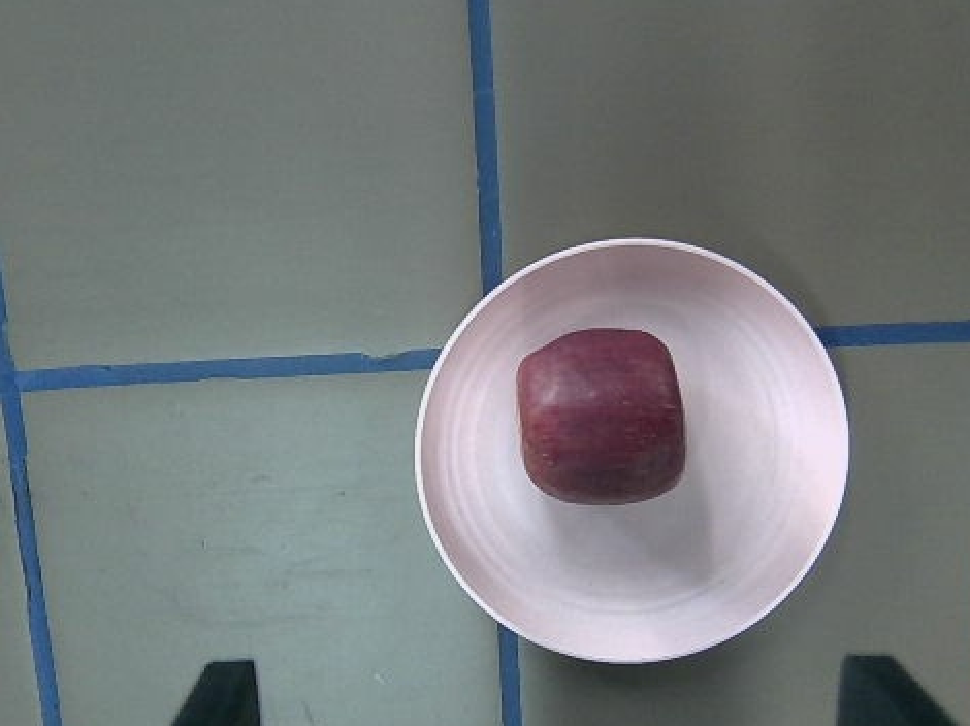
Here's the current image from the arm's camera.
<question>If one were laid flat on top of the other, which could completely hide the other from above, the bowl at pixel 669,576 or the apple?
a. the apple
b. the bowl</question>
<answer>b.</answer>
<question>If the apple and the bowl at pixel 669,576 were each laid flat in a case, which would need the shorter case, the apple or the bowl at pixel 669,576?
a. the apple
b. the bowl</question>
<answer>a.</answer>
